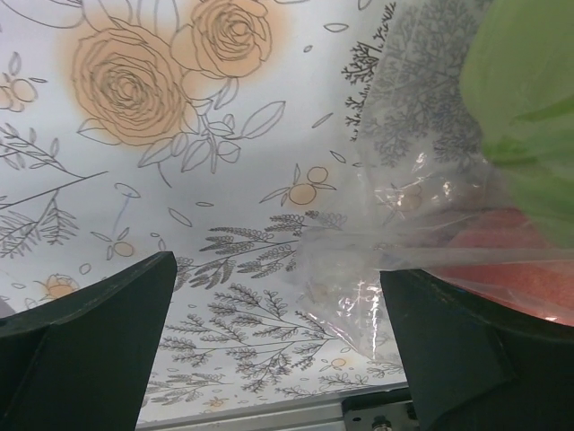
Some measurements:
Question: What is the depth value of the spot at pixel column 421, row 101? Roughly is fine.
Answer: around 0.13 m

Question: Which is closest to the camera between the spot at pixel column 29, row 338 and the spot at pixel column 270, row 282?
Answer: the spot at pixel column 29, row 338

Question: I need to know: is the spot at pixel column 333, row 290 over 0.3 m from the camera?
Answer: no

